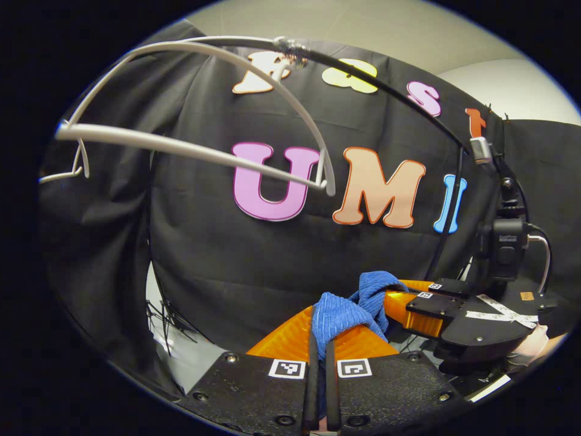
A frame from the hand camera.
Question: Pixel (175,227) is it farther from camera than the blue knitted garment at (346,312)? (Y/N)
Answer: Y

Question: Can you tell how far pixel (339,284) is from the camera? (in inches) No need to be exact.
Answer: 28

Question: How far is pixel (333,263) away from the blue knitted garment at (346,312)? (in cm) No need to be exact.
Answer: 61

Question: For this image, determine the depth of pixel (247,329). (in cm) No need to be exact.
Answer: 81

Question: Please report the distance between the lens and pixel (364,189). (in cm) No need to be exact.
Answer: 60

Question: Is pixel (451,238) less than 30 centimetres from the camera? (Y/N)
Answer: N

